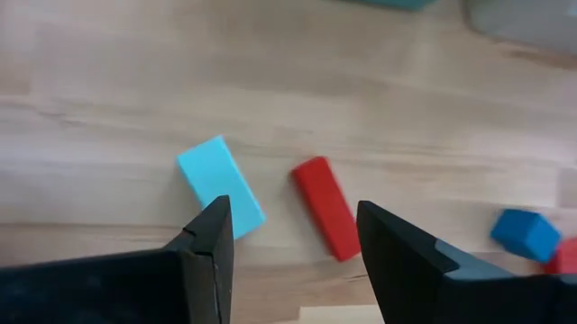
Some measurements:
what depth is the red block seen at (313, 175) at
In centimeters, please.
Depth: 20 cm.
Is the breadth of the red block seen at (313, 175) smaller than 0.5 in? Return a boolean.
False
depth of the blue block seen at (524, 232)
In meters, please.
Depth: 0.23 m.
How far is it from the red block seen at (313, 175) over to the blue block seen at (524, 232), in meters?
It comes to 0.18 m.
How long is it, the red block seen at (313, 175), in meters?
It comes to about 0.08 m.
